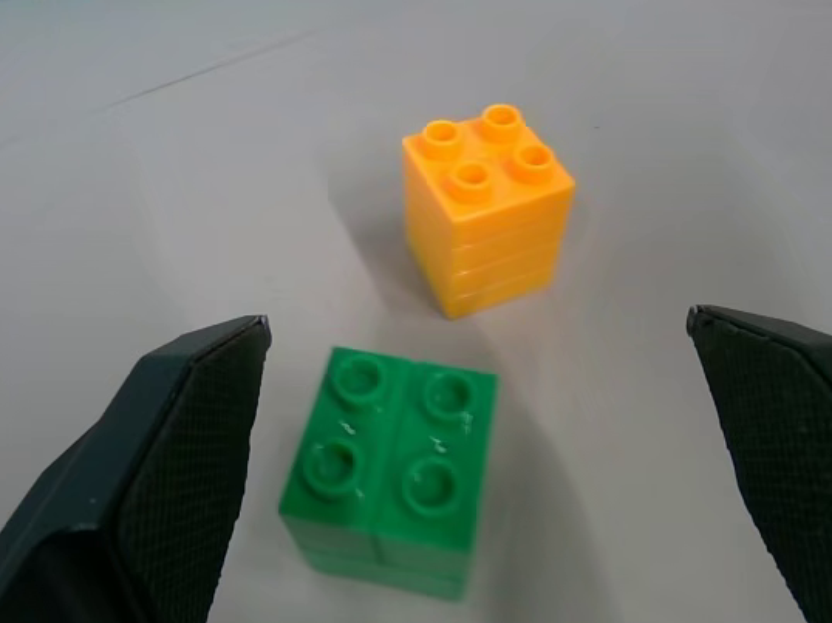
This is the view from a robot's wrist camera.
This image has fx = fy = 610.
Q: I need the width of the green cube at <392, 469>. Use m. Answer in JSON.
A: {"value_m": 0.032}
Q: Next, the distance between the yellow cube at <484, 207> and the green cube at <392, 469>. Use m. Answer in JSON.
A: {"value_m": 0.060}
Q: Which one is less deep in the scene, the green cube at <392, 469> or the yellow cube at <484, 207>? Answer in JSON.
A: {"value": "green cube"}
